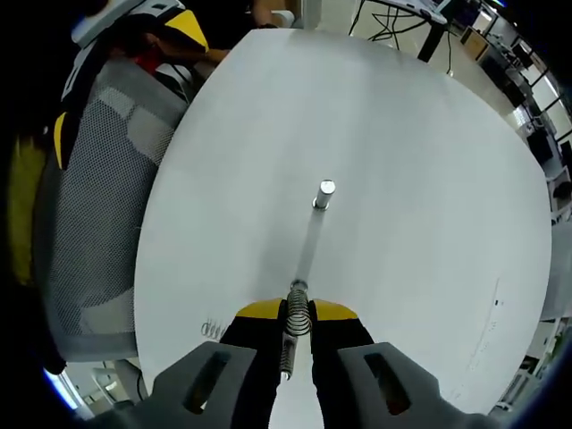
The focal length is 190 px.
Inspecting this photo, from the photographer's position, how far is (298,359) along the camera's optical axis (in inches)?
6.53

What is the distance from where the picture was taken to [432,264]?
177mm

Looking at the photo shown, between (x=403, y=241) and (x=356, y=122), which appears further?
(x=356, y=122)

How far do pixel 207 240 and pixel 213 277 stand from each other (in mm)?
40

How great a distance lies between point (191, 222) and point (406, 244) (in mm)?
243

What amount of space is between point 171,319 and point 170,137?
260 millimetres

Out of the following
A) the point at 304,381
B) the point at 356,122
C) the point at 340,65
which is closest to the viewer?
the point at 304,381

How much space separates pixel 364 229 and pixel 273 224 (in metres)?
0.094

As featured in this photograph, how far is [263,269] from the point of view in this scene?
0.184 metres

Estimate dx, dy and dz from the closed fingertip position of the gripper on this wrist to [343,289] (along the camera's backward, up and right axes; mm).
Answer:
(-53, -10, 47)

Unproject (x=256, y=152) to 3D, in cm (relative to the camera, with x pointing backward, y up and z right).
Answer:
(-20.6, 7.6, -4.2)

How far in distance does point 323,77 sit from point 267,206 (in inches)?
8.41

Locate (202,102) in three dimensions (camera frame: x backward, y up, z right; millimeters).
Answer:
(-226, 178, -140)

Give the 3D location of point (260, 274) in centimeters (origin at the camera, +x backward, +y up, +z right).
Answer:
(-18.3, -5.7, -3.3)

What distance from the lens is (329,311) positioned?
0.299 ft

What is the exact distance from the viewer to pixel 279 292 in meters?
0.180

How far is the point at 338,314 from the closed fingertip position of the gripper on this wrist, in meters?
0.045

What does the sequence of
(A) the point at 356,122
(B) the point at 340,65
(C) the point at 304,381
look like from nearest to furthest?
(C) the point at 304,381 → (A) the point at 356,122 → (B) the point at 340,65

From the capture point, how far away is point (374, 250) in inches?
7.21

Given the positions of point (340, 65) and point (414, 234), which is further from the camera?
point (340, 65)

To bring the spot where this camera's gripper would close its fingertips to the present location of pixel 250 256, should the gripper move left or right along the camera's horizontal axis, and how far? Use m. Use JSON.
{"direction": "left", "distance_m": 0.048}

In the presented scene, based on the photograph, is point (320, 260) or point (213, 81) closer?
point (320, 260)

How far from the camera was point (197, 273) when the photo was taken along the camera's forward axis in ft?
0.608

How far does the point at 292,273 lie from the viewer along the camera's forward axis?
0.599 feet

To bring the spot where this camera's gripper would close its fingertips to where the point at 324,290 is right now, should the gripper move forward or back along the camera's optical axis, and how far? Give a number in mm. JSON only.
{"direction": "forward", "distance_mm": 53}

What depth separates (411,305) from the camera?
171 mm

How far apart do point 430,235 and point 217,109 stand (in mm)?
324
